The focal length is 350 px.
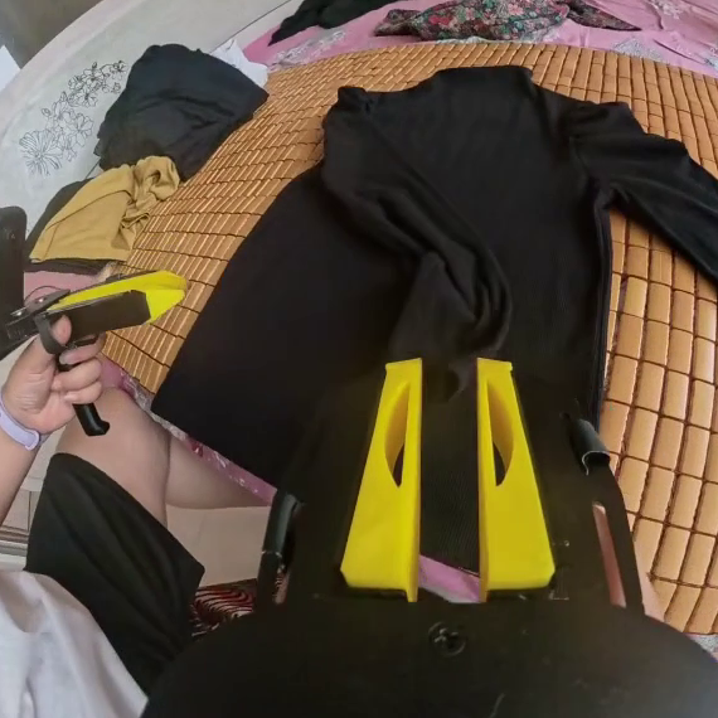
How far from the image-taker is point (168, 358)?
1.338 ft

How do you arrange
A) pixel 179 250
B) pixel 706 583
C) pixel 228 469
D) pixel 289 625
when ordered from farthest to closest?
pixel 179 250, pixel 228 469, pixel 706 583, pixel 289 625

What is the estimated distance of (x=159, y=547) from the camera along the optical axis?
0.334 metres

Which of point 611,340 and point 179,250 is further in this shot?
point 179,250

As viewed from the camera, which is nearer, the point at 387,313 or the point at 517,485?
the point at 517,485

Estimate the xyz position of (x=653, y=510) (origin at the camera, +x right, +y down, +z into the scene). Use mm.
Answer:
(189, 105, 165)

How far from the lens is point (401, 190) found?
1.161 feet

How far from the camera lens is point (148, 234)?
0.592 metres

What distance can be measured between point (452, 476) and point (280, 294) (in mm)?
242

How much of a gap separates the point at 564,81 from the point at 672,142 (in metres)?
0.215

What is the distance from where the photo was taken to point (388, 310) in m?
0.299

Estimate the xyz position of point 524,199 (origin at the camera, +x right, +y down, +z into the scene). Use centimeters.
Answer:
(15.3, -15.7, 29.2)

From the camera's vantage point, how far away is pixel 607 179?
25.8cm

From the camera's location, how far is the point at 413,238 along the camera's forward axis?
0.319 metres

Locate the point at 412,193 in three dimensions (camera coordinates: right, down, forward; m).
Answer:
(0.050, -0.175, 0.346)

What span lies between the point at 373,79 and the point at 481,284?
1.677ft

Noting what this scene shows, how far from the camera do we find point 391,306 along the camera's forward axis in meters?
0.299

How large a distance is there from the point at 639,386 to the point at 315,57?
3.254 ft

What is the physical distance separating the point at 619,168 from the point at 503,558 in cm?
38.9

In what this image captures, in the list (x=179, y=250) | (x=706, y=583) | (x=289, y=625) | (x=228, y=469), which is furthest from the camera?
(x=179, y=250)

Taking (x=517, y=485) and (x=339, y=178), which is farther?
(x=339, y=178)

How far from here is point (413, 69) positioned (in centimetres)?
50.0

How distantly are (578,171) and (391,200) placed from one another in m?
0.199
